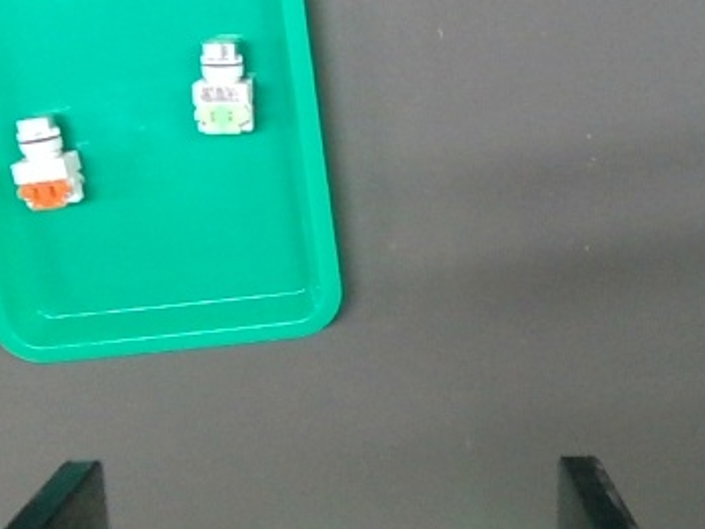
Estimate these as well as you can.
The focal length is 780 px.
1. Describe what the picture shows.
Seen from above, a green tray with two small, mostly white parts in it sits at the upper left of a plain grey surface, with dark gripper tips at the bottom.
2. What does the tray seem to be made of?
Smooth plastic
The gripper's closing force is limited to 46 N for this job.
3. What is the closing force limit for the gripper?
46 N
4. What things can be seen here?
A tray holding two small white parts, a grey surface, and two dark gripper tips at the bottom edge.
5. Given 30 cm, is the spot at pixel [189, 499] nearer the camera than that?
no
